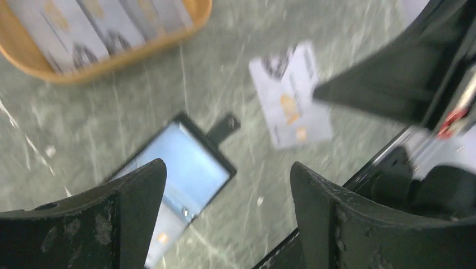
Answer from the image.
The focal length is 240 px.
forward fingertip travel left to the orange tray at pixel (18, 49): 10 cm
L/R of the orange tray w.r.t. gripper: left
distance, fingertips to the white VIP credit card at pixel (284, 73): 10 cm
